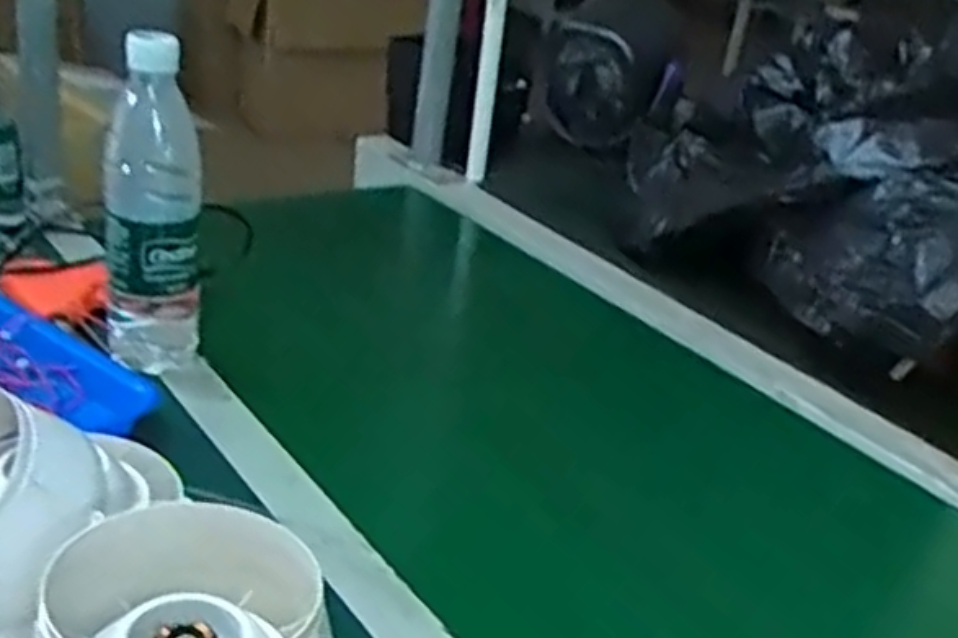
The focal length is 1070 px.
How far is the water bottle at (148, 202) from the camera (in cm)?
76.6
